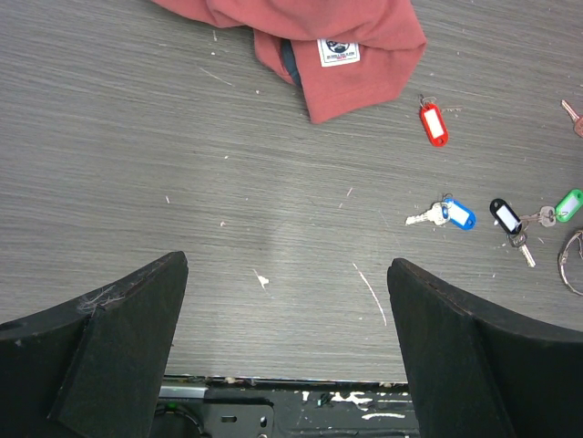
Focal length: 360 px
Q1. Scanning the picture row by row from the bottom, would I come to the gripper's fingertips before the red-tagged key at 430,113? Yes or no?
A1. Yes.

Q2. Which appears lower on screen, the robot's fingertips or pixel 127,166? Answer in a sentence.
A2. In the picture, the robot's fingertips appear lower than pixel 127,166.

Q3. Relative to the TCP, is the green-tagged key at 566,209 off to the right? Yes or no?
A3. Yes

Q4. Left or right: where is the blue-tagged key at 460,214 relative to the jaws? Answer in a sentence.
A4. To center on the blue-tagged key at 460,214, the arm must translate right.

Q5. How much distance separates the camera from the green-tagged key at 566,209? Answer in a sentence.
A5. The scene depth at the green-tagged key at 566,209 is 42.5 centimetres.

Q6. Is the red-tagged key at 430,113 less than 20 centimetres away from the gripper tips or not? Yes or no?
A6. No

